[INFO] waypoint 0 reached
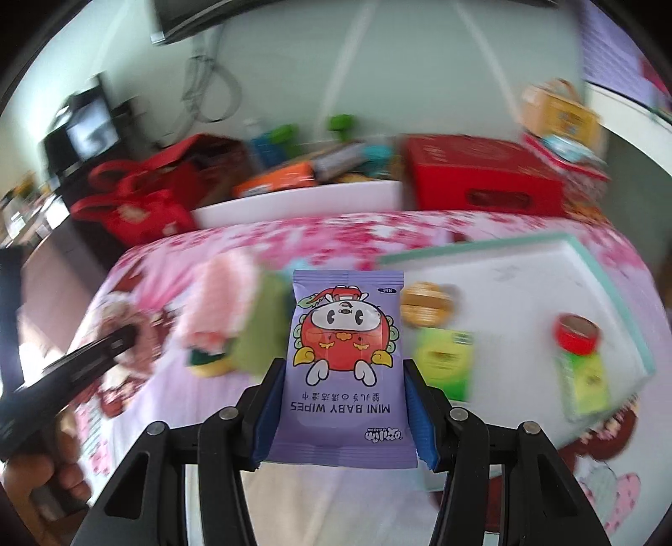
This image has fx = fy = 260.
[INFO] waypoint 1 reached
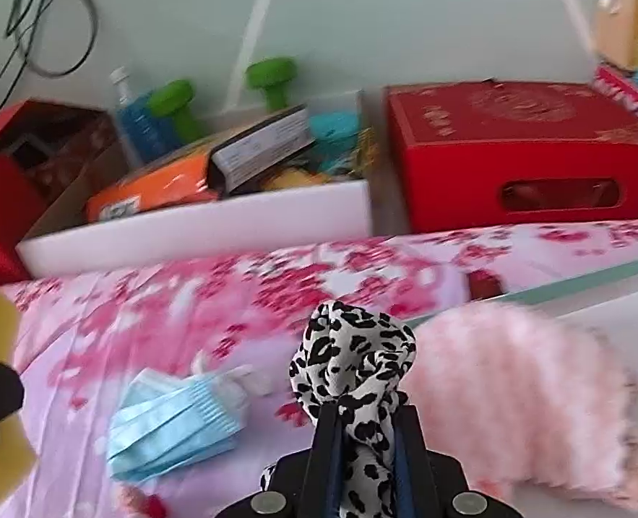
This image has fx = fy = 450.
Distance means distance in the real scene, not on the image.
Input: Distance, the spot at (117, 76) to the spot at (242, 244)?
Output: 38.9 cm
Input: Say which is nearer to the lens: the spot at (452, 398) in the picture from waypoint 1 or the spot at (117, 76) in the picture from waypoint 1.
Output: The spot at (452, 398) in the picture from waypoint 1
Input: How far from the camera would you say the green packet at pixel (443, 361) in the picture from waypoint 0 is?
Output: 18.8 cm
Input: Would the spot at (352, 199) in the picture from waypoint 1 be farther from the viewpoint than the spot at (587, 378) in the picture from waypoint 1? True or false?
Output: True
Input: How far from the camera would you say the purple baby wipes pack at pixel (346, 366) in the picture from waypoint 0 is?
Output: 10.6 cm
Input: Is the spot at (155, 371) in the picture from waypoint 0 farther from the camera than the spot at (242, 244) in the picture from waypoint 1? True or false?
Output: False
